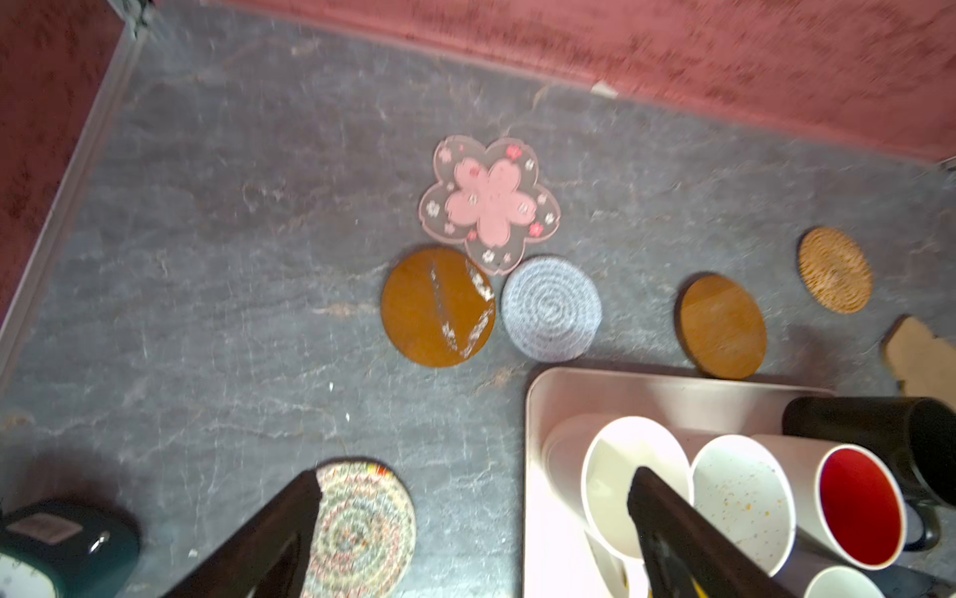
Q: If you tore the picture into two strips with a vertical tear separating the scuffed brown disc at pixel (436,295) from the worn brown disc at pixel (722,331), which strip would the worn brown disc at pixel (722,331) be on, the left or right strip?
A: right
Q: Drawing a vertical line through the worn brown disc at pixel (722,331), how many of the scuffed brown disc at pixel (436,295) and the worn brown disc at pixel (722,331) lie strictly to its left in the picture: one or none?
A: one
